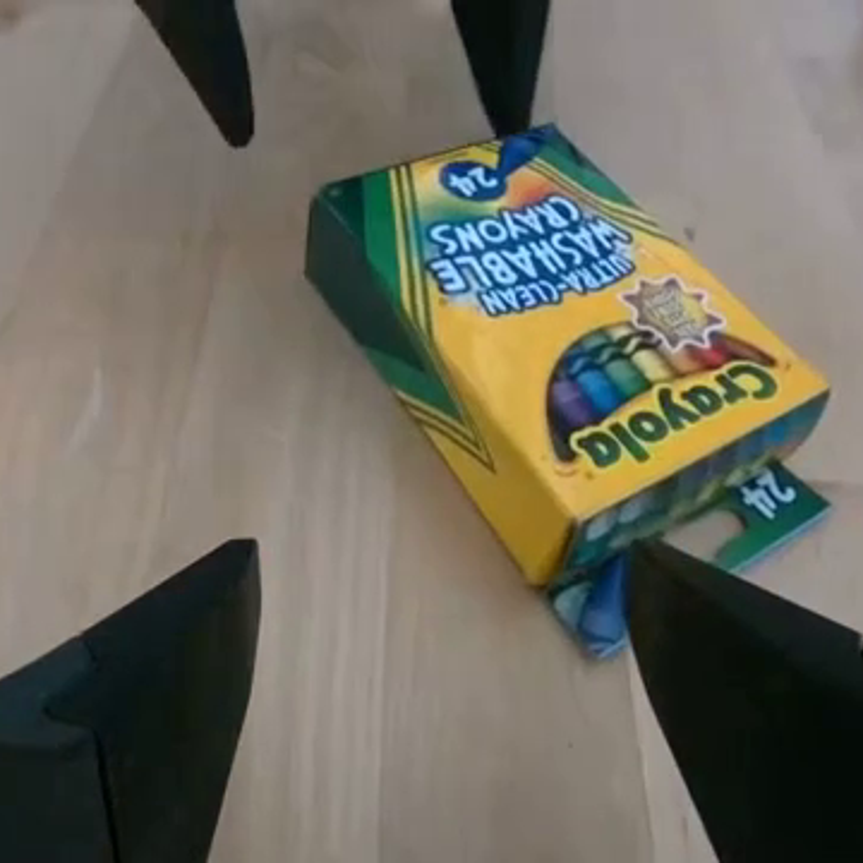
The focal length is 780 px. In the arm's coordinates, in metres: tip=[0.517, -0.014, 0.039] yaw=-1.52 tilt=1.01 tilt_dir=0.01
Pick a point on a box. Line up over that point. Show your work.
Box: pixel (569, 360)
Going straight down, the gripper lands at: (406, 674)
Error right in the picture ≈ 0.030 m
Error up in the picture ≈ 0.053 m
Picture right, in the arm's axes = (cos(yaw), sin(yaw)) = (cos(-1.52), sin(-1.52)) = (0.051, -0.999)
Picture up, in the arm's axes = (-sin(yaw), cos(yaw)) = (0.999, 0.051)
Move = error right × picture right + error up × picture up = 0.030 × (0.051, -0.999) + 0.053 × (0.999, 0.051) = (0.054, -0.027) m
New position = tip + move = (0.517, -0.014) + (0.054, -0.027) = (0.571, -0.041) m
Distance to move = √(0.054² + (-0.027)²) = 0.060 m
Lined up before moving (within 0.02 m)? 0.060 ≥ 0.02, so no
